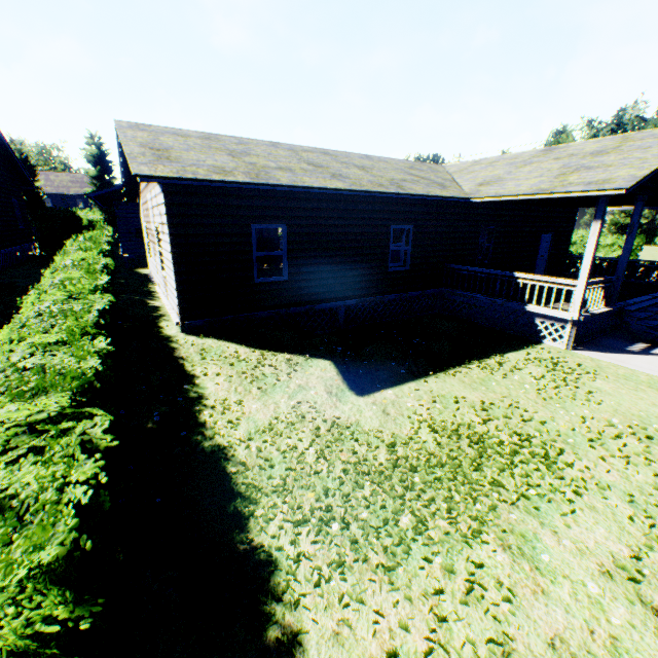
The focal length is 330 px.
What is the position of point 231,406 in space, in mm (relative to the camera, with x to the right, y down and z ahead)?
(-1886, 1507, 6387)

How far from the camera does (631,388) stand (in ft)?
25.3

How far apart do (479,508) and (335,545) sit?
6.60 feet

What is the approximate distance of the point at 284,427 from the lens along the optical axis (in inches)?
232

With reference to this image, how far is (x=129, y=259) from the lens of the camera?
809 inches

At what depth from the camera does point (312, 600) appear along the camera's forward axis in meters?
3.31

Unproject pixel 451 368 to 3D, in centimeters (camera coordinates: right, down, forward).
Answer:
(313, 101, 839)

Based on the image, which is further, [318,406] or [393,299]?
[393,299]

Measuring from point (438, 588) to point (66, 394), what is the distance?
448 cm

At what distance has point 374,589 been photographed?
3.42 m

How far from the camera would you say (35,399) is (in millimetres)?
3545

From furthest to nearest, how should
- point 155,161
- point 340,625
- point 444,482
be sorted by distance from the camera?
point 155,161 → point 444,482 → point 340,625

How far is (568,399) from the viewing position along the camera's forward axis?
7.18 metres

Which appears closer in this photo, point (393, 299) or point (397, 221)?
point (397, 221)

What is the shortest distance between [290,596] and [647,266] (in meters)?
22.8

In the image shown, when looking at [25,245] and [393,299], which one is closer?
[393,299]

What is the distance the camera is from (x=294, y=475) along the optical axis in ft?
16.0

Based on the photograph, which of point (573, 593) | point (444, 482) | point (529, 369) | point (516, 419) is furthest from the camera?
point (529, 369)

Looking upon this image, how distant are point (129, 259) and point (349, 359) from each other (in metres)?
18.4

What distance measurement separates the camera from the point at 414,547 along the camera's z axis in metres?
3.87

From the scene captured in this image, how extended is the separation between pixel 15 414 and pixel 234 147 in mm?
10129

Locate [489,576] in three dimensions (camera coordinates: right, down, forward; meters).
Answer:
(1.74, 2.67, 3.56)

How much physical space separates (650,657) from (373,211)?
10.6 metres
